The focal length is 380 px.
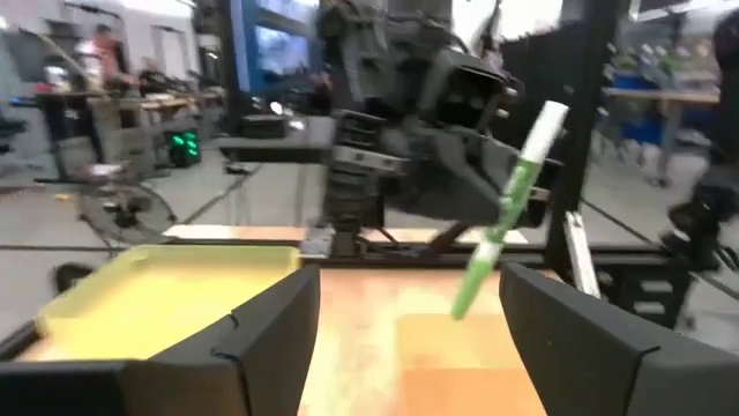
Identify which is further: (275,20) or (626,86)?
(626,86)

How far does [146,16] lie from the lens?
15.175 feet

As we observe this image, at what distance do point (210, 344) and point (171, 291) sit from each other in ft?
1.907

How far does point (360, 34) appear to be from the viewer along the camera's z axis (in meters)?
0.470

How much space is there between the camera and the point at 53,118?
352.0 cm

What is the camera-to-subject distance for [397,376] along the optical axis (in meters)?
0.410

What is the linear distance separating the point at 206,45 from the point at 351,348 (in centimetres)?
577.9

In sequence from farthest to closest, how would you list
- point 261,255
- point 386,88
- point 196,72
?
point 196,72 → point 261,255 → point 386,88

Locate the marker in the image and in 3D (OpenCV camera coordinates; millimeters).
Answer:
(508, 198), at (74, -7, 202)

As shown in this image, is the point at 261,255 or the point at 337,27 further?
the point at 261,255

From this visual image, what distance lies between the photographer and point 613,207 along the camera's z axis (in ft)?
10.871

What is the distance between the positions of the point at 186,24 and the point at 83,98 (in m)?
1.941

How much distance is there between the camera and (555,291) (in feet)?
0.275

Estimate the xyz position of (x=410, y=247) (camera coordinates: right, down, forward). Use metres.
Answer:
(0.067, 0.064, 0.668)

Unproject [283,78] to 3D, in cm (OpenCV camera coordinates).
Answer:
(-27.4, -41.0, 114.6)

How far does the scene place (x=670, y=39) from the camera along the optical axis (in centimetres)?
403.3

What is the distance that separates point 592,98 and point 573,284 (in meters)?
0.286

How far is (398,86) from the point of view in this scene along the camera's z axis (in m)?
0.328
